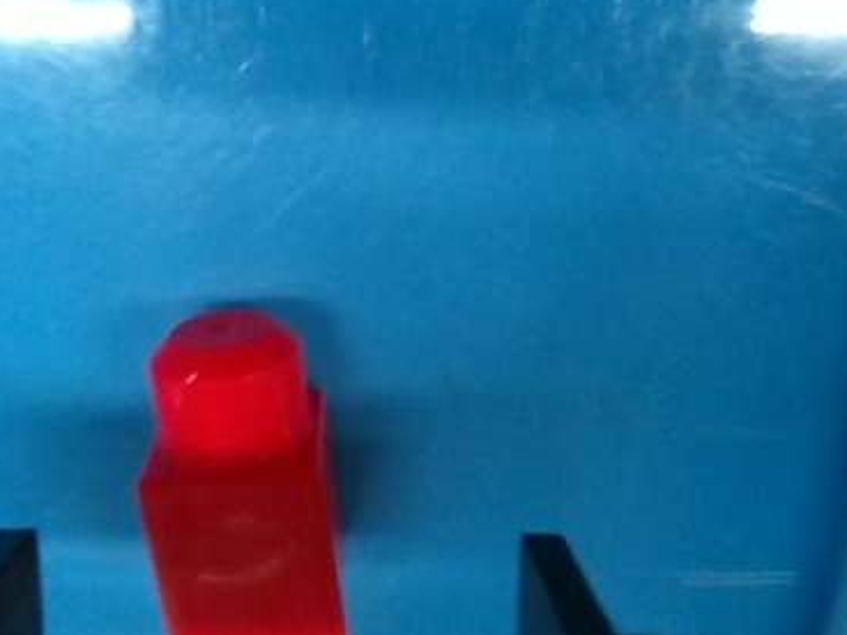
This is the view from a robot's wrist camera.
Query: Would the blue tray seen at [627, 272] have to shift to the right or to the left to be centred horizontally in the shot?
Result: left
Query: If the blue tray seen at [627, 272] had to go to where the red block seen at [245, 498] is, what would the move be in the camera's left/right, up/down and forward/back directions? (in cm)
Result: left 7.0; down 3.7; back 2.1
